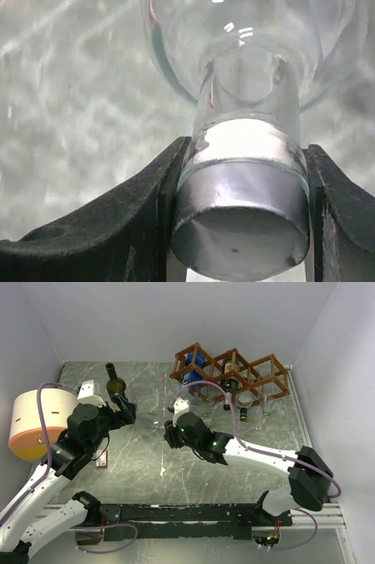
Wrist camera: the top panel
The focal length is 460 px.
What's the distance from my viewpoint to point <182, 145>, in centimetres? 14.2 centimetres, roughly.
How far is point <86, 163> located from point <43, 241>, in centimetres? ~25.3 centimetres
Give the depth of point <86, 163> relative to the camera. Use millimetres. Estimated at 327 millimetres.
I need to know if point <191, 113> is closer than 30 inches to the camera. Yep
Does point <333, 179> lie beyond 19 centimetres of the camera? Nope
